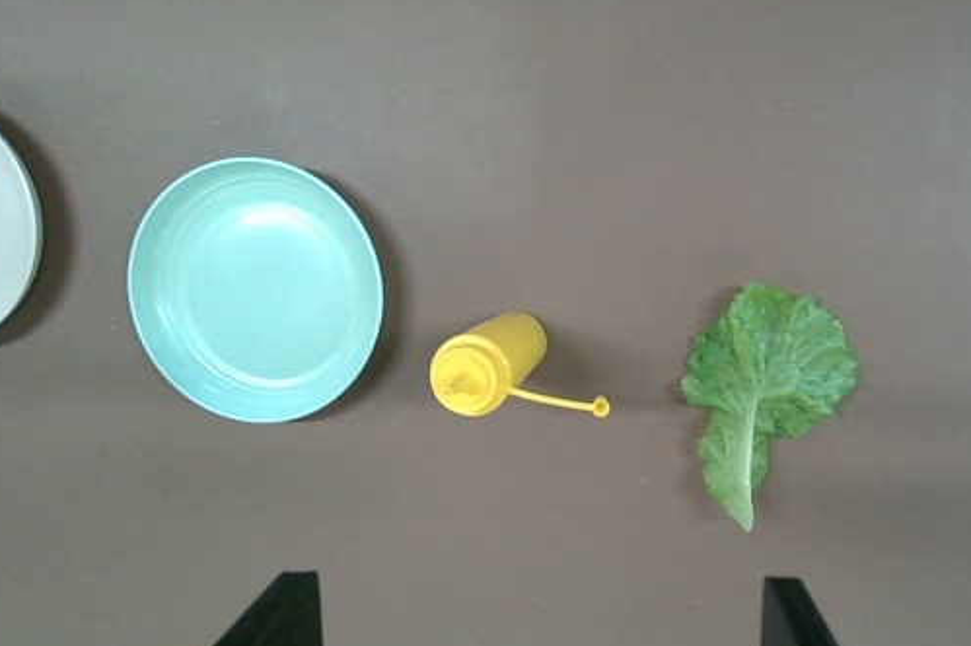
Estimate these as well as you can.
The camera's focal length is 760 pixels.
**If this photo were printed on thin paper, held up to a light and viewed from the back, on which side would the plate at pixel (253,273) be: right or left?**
Right

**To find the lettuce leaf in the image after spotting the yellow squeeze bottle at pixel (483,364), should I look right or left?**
Right

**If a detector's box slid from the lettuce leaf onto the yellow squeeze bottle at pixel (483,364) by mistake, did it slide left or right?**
Left

